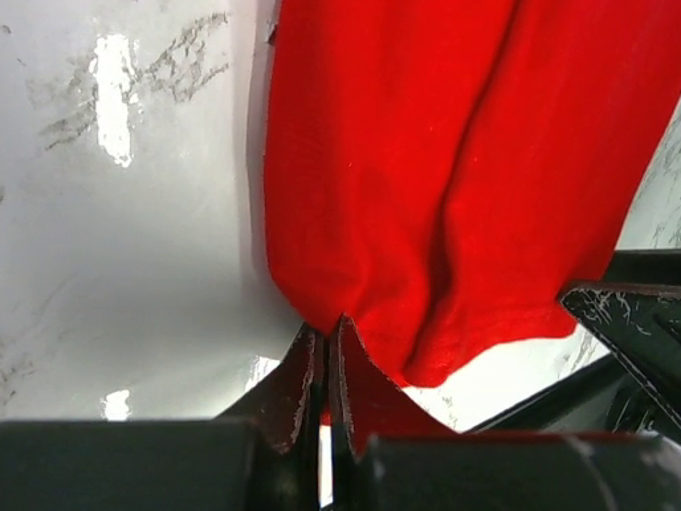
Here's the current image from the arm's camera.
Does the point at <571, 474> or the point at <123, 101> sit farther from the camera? The point at <123, 101>, it's more distant.
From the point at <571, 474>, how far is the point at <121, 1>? roughly 3.7 in
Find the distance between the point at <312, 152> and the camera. Approximately 4.7 in.
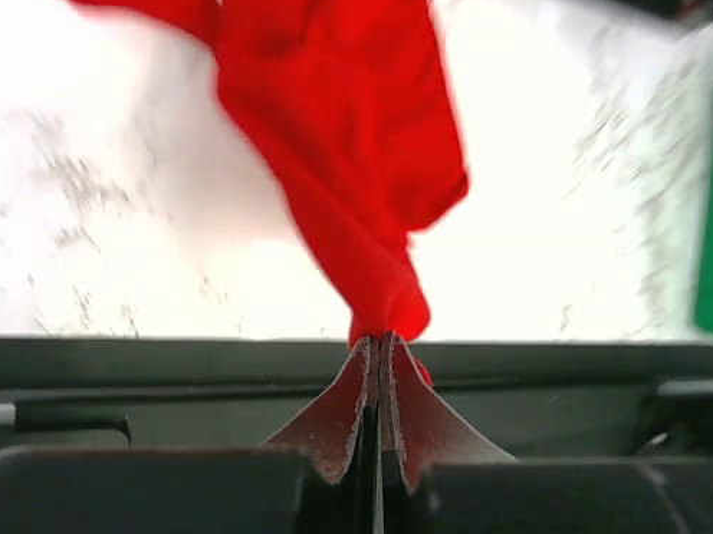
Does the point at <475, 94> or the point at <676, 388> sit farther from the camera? The point at <676, 388>, it's more distant.
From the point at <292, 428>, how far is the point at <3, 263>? roughly 9.4 in
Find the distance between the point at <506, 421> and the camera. Approximately 16.3 in.
